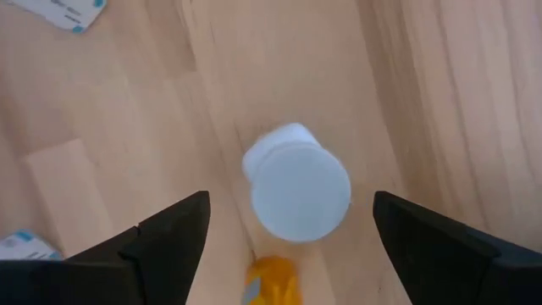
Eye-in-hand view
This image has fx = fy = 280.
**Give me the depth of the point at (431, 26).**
0.178 meters

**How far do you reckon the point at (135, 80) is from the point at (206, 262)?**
0.135 meters

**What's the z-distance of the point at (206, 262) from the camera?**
0.199 meters

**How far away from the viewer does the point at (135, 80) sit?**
0.181 meters

